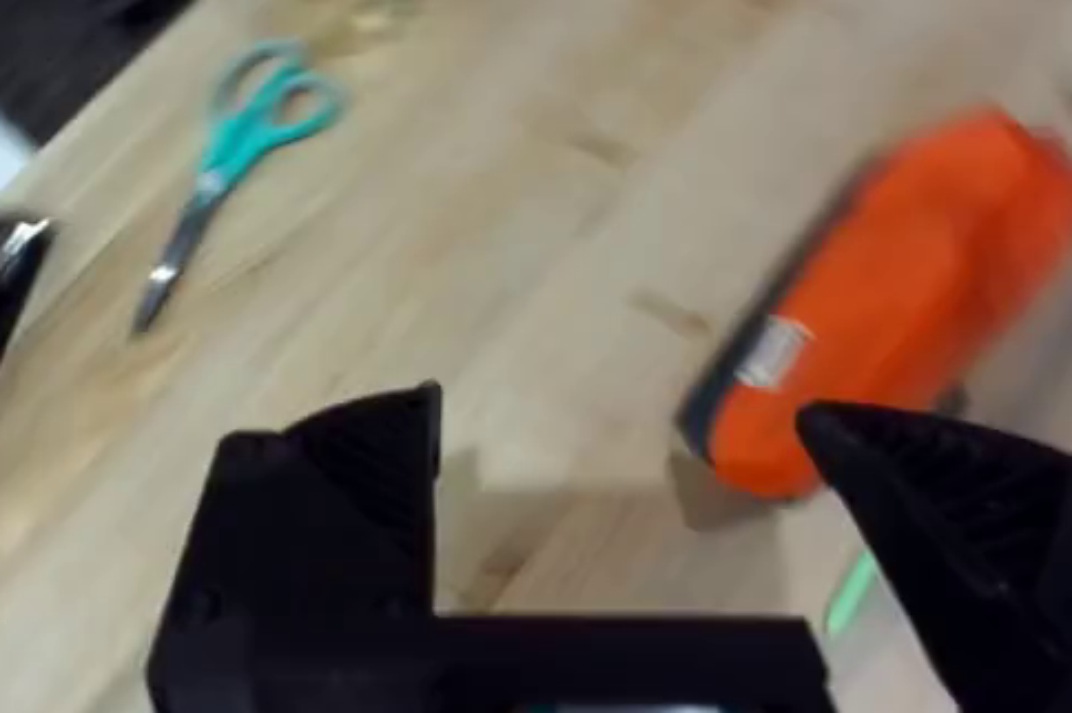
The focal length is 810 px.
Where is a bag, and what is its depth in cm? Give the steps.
Pixel: (904, 288)
Opposite edges: (733, 488), (1035, 128)
Size in pixels = √((1035 − 733)² + (488 − 128)²) = 470 px
Real size ≈ 23.7 cm
Depth = focal length × real size ÷ size in pixels = 810 × 23.7 ÷ 470 = 40.8 cm
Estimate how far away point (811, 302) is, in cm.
40.0
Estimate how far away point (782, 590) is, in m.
0.408
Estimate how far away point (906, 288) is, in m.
0.373
